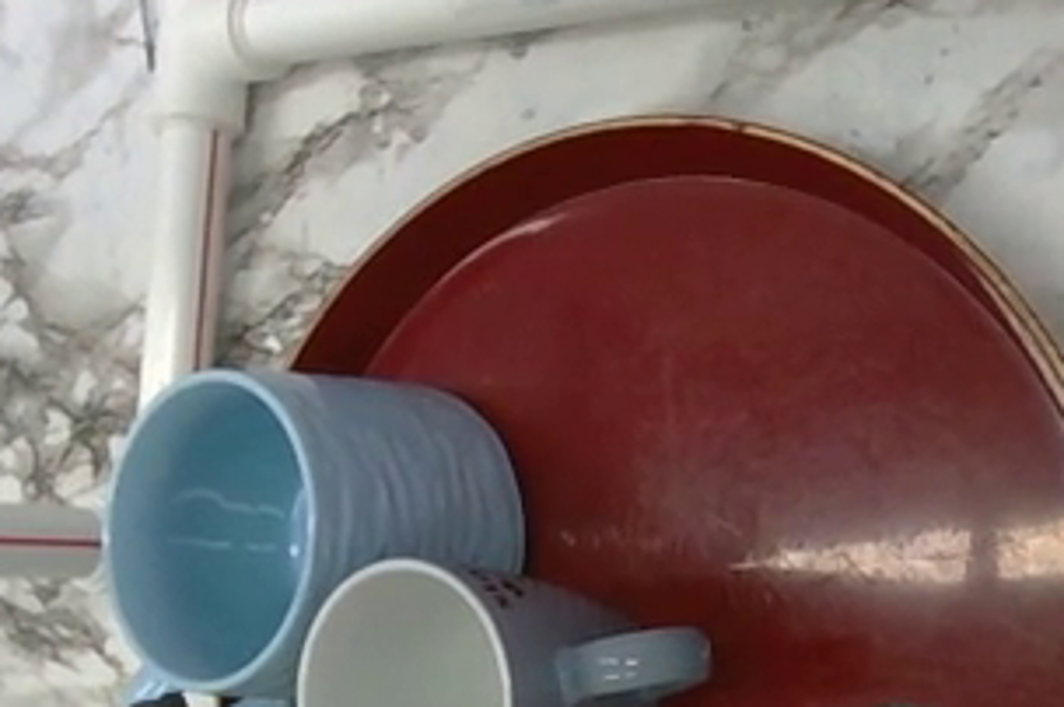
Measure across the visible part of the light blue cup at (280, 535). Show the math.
Real size ~ 12.4 cm
Edge pixels: (106, 535), (523, 535)
Apparent size = 523 - 106 = 417 px
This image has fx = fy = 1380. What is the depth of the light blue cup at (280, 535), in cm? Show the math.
Depth = focal length * real size / apparent size = 1380 * 12.4 / 417 = 41.0 cm
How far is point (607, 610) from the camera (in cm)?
38.2
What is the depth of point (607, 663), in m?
0.321
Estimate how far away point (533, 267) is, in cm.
42.7
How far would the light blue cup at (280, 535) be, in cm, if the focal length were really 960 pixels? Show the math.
Depth = focal length * real size / apparent size = 960 * 12.4 / 417 = 28.5 cm
